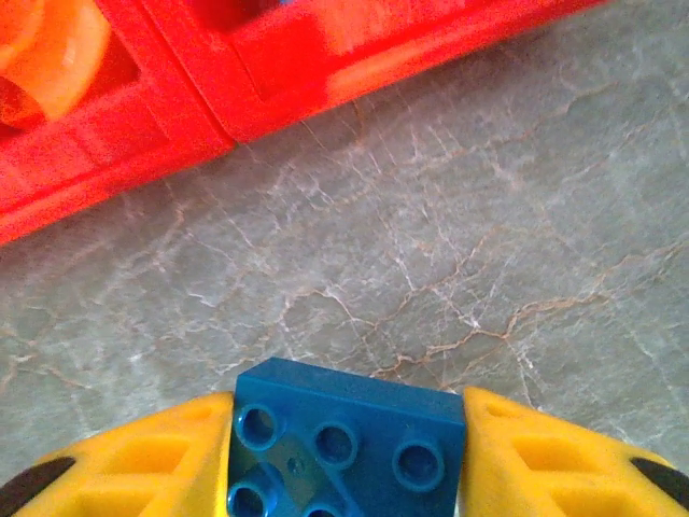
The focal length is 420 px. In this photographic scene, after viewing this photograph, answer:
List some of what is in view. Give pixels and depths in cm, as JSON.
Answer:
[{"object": "blue lego", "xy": [342, 430], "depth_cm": 8.0}, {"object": "bins", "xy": [130, 120], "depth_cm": 12.4}]

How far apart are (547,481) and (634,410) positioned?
0.080 meters

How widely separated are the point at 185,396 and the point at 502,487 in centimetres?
12.9

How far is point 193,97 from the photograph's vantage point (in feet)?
0.387

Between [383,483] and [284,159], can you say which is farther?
[284,159]

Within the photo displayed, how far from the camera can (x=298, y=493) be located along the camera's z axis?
0.085 m

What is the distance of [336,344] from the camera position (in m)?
0.144

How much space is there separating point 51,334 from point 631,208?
0.739 feet

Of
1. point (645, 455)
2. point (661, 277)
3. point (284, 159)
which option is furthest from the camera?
point (284, 159)

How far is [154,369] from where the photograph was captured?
164 millimetres

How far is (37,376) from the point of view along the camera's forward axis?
0.593 ft

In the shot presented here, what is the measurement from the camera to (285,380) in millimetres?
90

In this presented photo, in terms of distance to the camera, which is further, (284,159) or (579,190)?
(284,159)

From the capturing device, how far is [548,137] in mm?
131

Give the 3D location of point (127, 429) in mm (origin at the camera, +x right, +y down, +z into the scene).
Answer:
(-39, 30, 73)

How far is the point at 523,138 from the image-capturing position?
13.3 centimetres

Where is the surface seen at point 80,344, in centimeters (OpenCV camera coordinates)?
(-11.3, 3.8, 17.6)

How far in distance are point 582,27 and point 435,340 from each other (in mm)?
109
